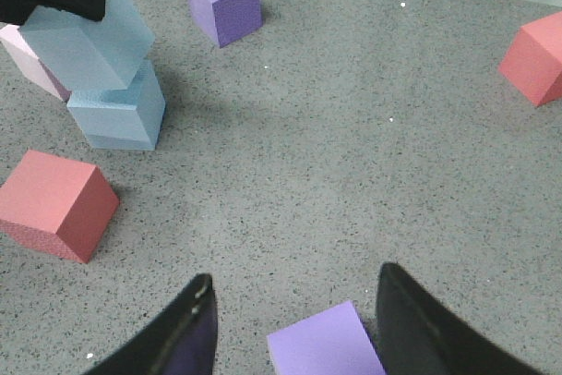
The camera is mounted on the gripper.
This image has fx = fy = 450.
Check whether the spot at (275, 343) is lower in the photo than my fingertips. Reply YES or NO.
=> YES.
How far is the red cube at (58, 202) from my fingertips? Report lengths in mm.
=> 289 millimetres.
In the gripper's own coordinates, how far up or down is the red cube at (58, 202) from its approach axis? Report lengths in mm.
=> Down: 66 millimetres.
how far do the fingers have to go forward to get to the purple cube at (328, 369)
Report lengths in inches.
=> 5.0 inches.
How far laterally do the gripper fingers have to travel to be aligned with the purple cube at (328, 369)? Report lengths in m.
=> Right: 0.019 metres.
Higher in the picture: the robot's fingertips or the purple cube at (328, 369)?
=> The robot's fingertips.
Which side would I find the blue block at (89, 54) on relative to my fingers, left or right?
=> Left.
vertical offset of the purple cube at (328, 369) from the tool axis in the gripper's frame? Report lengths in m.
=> Down: 0.139 metres.
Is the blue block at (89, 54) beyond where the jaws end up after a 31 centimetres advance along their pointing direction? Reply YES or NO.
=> NO.
